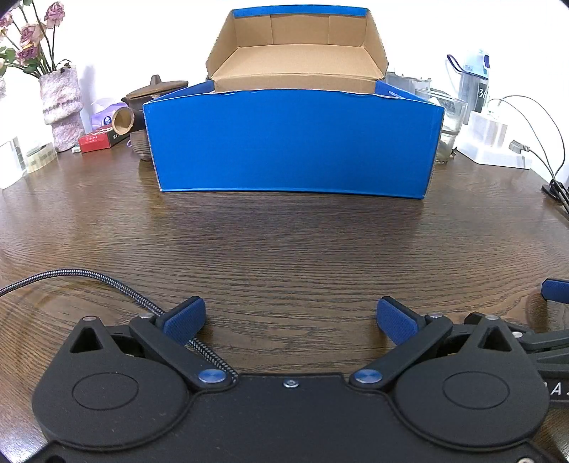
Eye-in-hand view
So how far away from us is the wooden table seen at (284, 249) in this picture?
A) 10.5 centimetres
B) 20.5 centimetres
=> B)
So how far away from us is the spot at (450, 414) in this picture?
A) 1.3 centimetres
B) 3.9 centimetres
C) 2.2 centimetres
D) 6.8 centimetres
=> B)
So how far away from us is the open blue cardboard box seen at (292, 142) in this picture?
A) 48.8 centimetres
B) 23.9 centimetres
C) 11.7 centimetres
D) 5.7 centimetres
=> B)
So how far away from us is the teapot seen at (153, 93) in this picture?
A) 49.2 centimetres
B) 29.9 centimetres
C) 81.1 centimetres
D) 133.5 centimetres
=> B)
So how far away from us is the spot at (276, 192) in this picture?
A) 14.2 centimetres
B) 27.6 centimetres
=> B)
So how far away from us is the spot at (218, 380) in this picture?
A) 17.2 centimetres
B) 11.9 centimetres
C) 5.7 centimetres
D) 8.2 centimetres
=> C)
